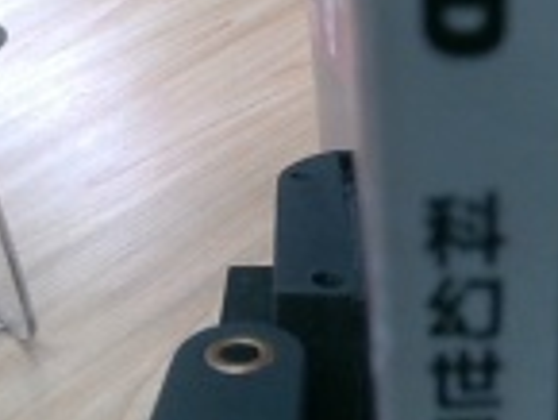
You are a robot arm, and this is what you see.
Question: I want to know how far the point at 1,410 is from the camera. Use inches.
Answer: 10.8 in.

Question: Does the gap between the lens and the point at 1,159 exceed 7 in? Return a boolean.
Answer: True

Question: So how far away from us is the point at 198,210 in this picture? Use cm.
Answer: 34.5 cm.

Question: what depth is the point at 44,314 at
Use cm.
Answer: 30.5 cm.

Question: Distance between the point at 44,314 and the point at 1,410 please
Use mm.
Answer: 41 mm.

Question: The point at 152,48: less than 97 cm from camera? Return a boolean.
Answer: True

